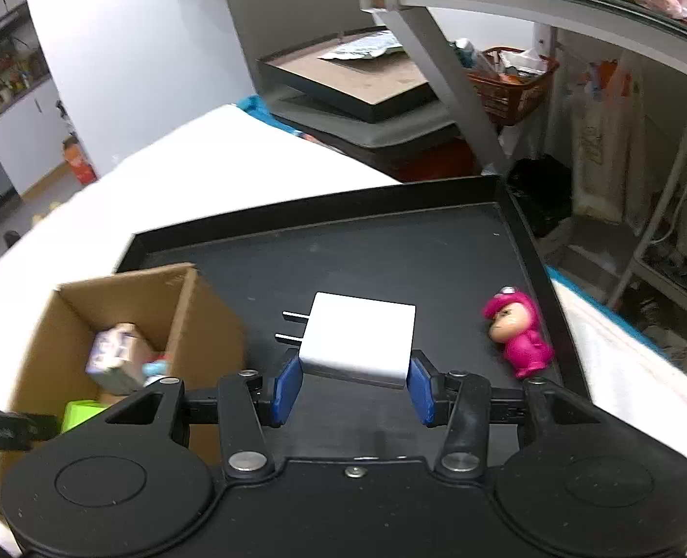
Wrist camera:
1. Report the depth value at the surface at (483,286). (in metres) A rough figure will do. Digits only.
0.29
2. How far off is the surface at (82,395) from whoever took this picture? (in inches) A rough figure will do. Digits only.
10
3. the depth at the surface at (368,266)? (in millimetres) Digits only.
321
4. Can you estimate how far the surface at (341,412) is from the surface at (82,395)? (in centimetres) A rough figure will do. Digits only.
22
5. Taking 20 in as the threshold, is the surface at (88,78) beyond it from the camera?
Yes.
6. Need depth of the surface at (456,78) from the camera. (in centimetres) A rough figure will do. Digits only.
40
